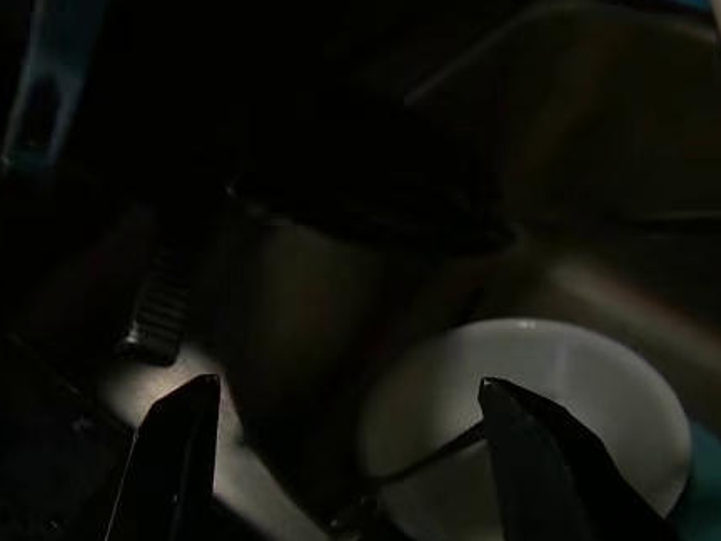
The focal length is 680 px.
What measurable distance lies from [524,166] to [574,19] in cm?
8.5

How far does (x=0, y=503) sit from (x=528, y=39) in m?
0.345

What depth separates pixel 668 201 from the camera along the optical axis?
1.429ft

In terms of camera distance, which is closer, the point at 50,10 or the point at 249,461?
the point at 50,10

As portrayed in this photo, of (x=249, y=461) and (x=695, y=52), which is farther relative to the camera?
(x=695, y=52)

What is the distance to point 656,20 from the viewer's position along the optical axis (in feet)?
1.282

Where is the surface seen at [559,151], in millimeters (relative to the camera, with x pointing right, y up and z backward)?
(118, 72, -420)

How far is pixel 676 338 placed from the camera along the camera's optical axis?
1.554 ft

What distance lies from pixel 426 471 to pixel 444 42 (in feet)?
0.710

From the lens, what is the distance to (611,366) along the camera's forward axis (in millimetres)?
388

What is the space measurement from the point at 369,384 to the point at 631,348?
0.201 meters

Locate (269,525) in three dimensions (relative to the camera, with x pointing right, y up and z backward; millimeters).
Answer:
(-20, -55, -142)

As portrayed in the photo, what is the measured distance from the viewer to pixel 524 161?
1.380ft

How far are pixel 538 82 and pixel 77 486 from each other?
1.110ft

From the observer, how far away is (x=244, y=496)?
146 millimetres

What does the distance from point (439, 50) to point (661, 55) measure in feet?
0.491

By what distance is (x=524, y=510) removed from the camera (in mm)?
95

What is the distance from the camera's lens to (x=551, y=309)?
0.480 meters

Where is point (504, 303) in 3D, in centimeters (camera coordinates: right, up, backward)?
(9.9, -2.2, -47.9)

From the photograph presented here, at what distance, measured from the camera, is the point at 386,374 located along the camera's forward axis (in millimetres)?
389

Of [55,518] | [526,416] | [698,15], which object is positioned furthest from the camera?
[698,15]

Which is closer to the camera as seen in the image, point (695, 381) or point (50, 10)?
point (50, 10)

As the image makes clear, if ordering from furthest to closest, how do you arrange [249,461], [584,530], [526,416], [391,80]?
[391,80] → [249,461] → [526,416] → [584,530]
